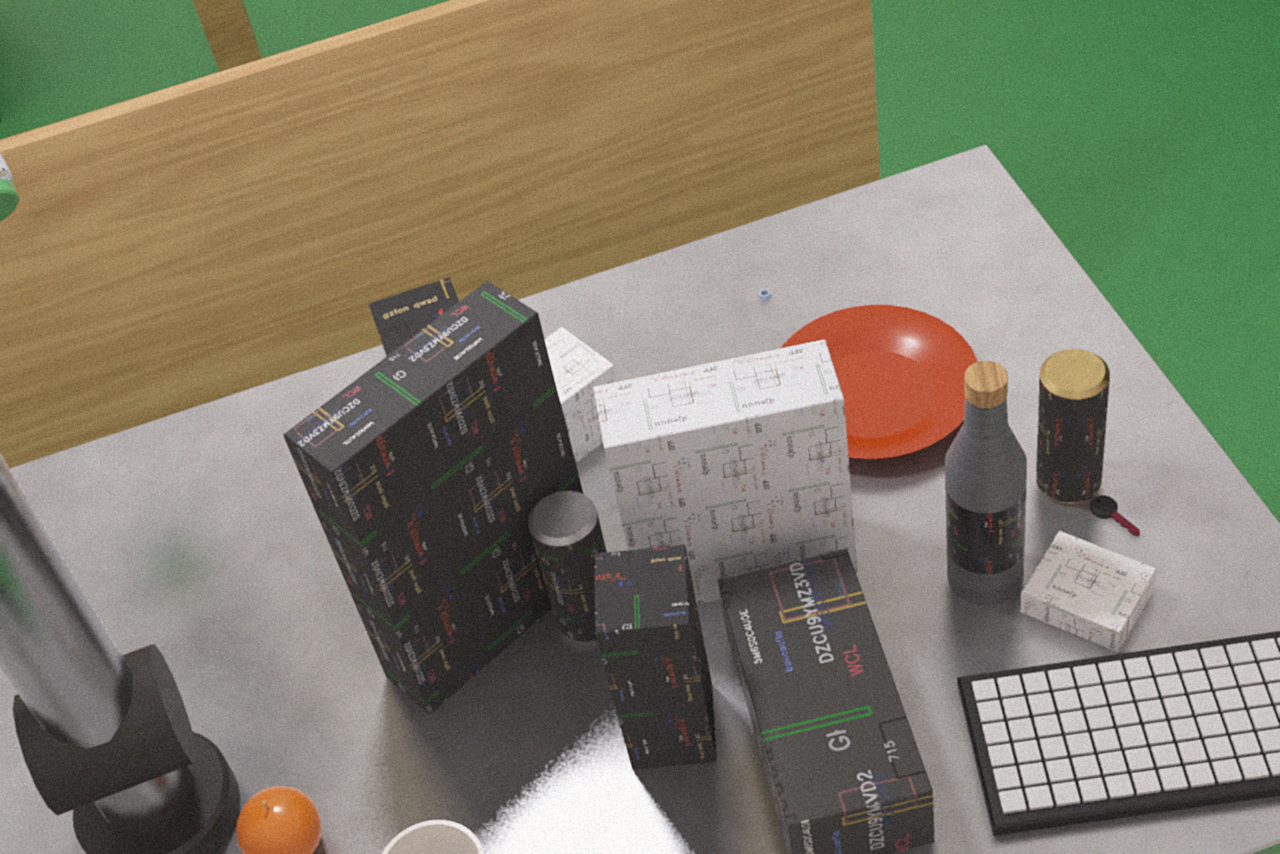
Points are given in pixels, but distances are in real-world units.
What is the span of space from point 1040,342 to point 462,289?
0.769 meters

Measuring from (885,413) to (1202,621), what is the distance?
32.5cm

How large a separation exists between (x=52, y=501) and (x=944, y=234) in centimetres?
85.9

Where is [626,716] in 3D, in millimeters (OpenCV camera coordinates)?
(-10, 210, 1312)

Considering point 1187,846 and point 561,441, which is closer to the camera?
point 1187,846

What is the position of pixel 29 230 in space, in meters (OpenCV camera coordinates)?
(-0.633, -0.204, 1.876)

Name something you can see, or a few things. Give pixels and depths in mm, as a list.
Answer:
- keyboard [1127, 733]: 1310 mm
- box [442, 490]: 1302 mm

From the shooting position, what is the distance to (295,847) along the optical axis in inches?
51.84

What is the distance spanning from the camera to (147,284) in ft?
6.465

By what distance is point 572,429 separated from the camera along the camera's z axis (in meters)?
1.553

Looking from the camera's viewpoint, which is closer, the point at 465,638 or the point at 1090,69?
the point at 465,638

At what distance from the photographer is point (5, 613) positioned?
45.03 inches

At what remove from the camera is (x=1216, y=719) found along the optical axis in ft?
4.291

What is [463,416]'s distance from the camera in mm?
1279

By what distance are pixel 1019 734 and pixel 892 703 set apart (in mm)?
106

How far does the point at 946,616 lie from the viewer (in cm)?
142.0

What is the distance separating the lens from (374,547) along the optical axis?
127.7 centimetres

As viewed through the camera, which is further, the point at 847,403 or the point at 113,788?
the point at 847,403
